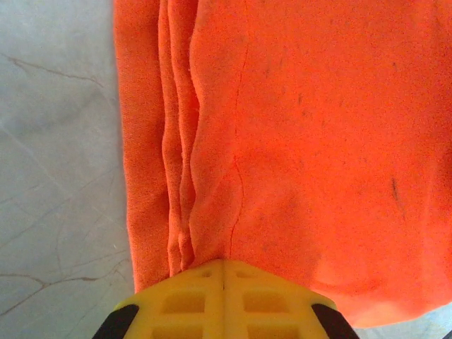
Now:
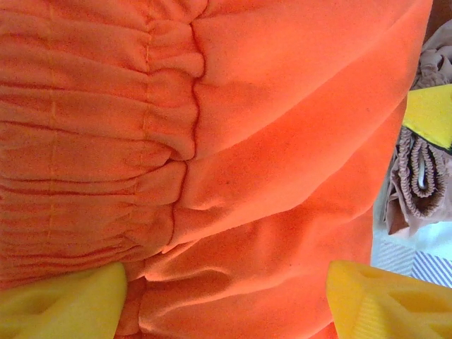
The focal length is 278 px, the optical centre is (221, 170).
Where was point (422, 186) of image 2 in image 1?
out of view
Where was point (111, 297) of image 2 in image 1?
moved
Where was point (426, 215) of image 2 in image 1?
out of view
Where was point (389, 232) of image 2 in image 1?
out of view
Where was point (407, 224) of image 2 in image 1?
out of view
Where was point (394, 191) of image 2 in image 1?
out of view
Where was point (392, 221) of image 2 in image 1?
out of view
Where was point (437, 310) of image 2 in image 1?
on the gripper
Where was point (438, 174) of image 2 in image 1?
out of view
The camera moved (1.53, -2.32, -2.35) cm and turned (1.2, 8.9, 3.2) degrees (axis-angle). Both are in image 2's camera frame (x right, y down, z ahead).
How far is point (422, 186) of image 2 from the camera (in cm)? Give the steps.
Match in image 1: out of view, so can't triangulate
Depth ≈ 31.5 cm
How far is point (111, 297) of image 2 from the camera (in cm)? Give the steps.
Match in image 1: it moved, so can't triangulate
Depth ≈ 8.4 cm
